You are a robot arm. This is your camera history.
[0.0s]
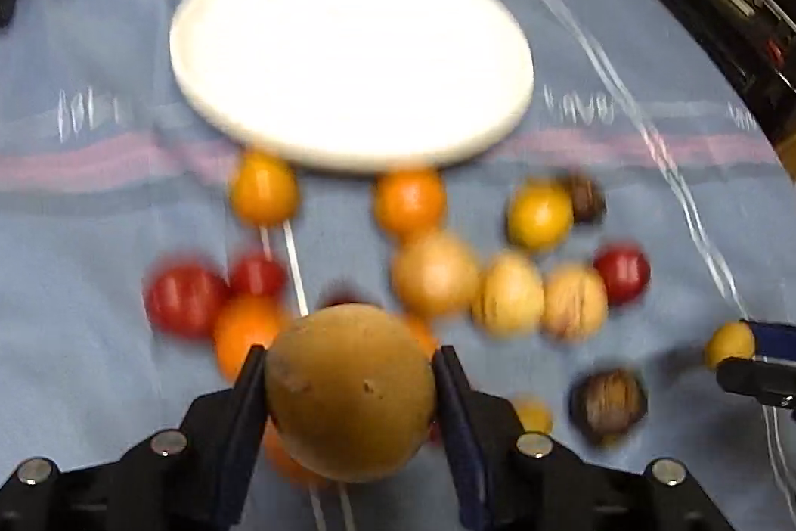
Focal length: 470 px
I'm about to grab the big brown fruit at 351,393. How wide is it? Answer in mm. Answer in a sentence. I'd put it at 40 millimetres.
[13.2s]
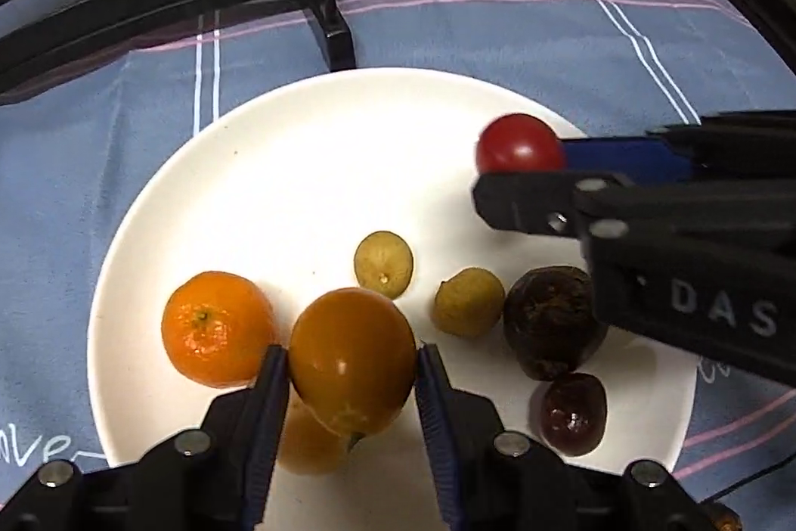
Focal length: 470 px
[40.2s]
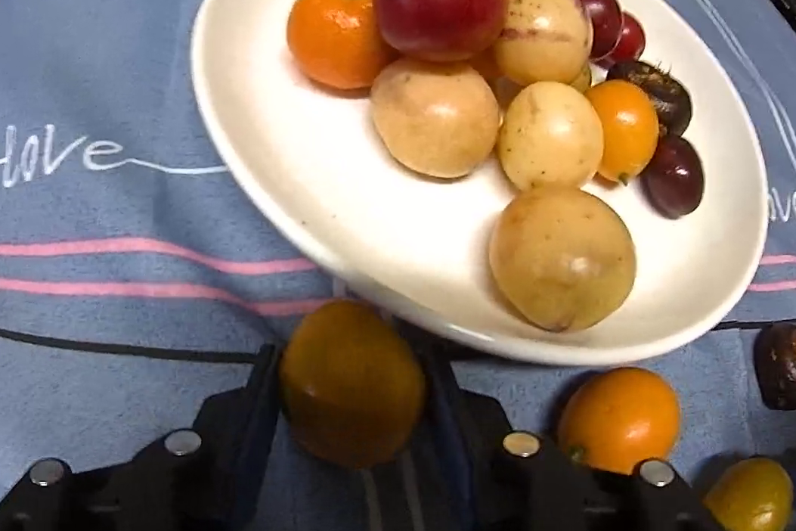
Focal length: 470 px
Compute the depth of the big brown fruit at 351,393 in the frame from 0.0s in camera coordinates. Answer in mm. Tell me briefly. About 98 millimetres from the camera.
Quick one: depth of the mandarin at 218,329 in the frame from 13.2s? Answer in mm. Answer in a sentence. I'd estimate 159 millimetres.
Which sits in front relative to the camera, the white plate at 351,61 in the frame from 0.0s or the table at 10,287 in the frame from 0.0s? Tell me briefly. Closer: the table
